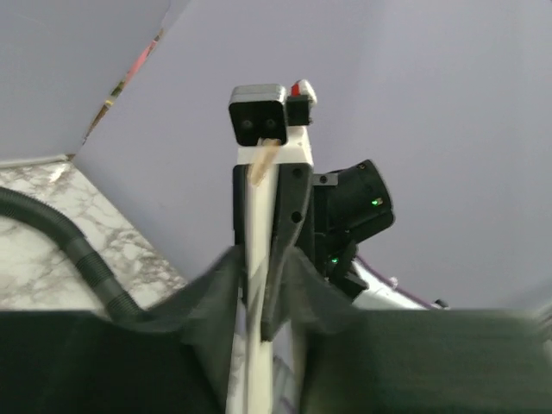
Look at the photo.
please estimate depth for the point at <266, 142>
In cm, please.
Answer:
26.5 cm
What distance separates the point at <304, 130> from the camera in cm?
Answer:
27.2 cm
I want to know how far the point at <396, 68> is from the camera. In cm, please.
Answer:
68.3 cm
